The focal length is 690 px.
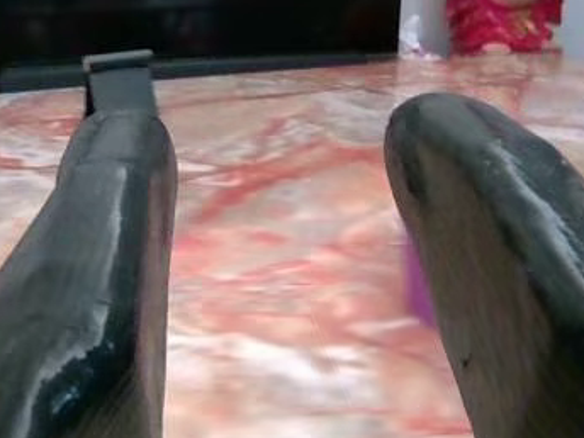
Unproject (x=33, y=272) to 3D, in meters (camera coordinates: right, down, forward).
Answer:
(-0.024, 0.005, 0.061)

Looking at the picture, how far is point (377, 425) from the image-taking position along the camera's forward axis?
302mm

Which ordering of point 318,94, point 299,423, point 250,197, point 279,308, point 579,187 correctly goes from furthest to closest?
1. point 318,94
2. point 250,197
3. point 279,308
4. point 299,423
5. point 579,187

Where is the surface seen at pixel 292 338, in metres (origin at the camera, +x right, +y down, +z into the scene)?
(-0.001, 0.061, 0.358)

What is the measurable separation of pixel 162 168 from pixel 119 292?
2.5 centimetres

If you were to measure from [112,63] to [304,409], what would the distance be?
476 millimetres

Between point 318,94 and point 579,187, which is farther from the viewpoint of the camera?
point 318,94

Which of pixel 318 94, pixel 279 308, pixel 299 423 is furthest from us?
pixel 318 94

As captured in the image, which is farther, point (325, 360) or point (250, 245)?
point (250, 245)

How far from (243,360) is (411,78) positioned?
65.2 cm

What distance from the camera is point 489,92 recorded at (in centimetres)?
84.5

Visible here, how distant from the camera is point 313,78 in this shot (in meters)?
0.91

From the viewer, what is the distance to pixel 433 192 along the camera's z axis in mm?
91

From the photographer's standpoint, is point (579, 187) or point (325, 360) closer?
point (579, 187)

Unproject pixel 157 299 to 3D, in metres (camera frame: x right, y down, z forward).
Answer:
(-0.014, 0.008, 0.070)

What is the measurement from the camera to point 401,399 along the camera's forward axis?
318mm

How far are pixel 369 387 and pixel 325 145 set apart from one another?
1.172 ft

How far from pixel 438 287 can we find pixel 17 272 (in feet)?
0.18

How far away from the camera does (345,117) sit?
29.06 inches

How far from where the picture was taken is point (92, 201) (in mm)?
67

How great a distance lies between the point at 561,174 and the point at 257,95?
77.2 cm

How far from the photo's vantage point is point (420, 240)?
0.330 ft

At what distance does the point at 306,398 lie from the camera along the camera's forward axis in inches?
12.41
